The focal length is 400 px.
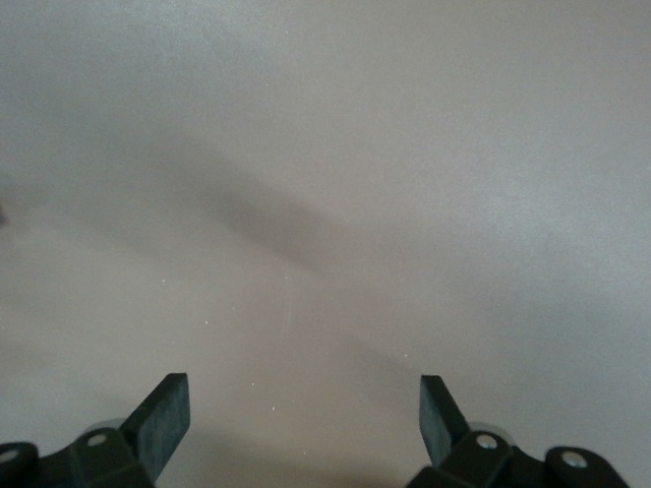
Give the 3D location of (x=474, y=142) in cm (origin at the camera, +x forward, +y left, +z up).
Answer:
(24.2, -9.0, 6.5)

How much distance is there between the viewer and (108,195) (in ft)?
0.866

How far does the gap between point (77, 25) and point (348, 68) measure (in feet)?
0.543

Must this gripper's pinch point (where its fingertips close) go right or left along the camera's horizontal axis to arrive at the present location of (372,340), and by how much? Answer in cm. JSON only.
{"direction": "right", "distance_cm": 4.2}

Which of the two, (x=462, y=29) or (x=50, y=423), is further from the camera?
(x=50, y=423)

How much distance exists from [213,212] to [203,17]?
0.117m

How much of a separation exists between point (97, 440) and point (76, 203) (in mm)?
214

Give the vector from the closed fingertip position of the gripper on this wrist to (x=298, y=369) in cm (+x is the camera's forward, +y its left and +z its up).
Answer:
(12.8, 1.2, -2.8)

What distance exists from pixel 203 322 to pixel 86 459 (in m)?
0.192

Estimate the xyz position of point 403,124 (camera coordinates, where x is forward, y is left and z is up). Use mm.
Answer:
(242, -46, 76)

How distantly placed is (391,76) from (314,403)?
0.235 meters

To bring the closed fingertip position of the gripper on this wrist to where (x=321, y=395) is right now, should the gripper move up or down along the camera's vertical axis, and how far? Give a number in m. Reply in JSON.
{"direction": "down", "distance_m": 0.050}

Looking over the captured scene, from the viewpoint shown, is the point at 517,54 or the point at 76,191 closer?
the point at 517,54

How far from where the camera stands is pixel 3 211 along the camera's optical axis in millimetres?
271

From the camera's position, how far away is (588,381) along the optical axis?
0.929 ft

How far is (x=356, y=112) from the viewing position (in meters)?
0.241

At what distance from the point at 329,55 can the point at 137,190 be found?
151mm

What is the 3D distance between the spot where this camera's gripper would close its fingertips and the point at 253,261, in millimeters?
126

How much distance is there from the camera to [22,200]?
0.880 feet

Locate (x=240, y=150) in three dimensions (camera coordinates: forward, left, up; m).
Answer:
(0.251, 0.056, 0.062)

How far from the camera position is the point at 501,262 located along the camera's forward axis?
26.2 centimetres

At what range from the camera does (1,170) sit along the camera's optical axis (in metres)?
0.263

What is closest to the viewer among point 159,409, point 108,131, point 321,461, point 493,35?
point 159,409

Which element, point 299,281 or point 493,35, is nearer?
point 493,35

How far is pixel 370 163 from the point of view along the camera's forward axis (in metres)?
0.249

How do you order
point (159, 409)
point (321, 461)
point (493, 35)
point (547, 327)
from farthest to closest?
point (321, 461) > point (547, 327) > point (493, 35) > point (159, 409)

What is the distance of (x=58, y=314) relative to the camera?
29.1 centimetres
